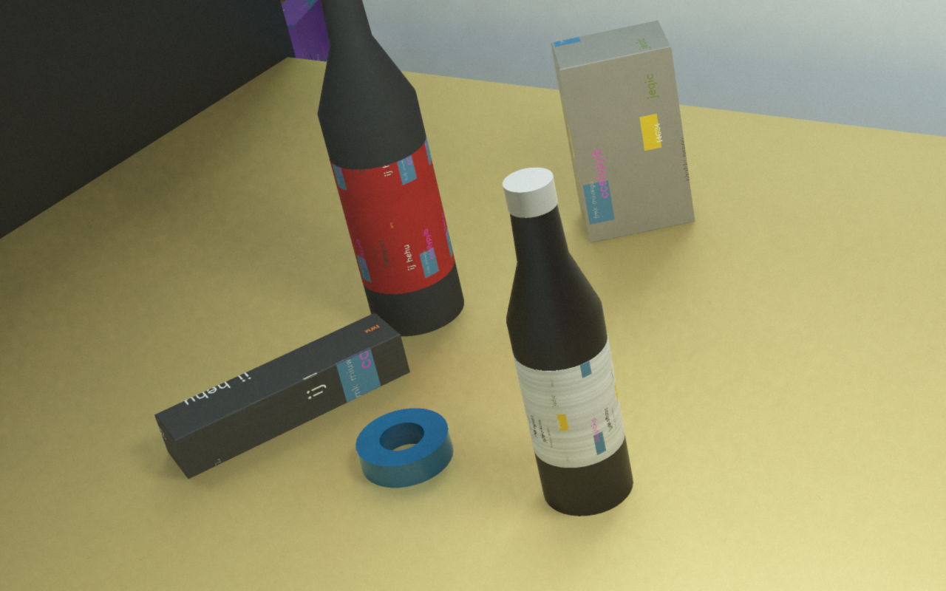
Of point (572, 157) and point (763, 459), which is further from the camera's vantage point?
point (572, 157)

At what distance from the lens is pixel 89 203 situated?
156.3 centimetres

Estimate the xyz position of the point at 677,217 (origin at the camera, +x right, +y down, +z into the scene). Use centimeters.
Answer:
(17.0, -6.5, 129.4)

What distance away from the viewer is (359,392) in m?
1.170

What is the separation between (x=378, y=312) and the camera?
1.234m

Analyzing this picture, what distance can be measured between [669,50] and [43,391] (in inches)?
22.55

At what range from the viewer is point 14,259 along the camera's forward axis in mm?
1487

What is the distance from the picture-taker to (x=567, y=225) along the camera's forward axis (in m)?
1.335

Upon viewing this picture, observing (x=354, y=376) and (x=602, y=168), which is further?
(x=602, y=168)

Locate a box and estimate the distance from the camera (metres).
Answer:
(281, 394), 1.136 metres

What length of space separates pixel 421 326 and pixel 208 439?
7.89 inches

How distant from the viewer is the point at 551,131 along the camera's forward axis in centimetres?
149.9

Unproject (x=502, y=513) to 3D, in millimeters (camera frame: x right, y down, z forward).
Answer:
(19, 143, 1022)

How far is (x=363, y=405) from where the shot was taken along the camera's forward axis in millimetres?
1161

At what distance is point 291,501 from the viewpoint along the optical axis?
107.7 centimetres

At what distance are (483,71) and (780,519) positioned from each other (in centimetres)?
91.7

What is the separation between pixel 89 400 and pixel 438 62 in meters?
0.720

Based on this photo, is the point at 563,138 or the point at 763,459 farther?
the point at 563,138
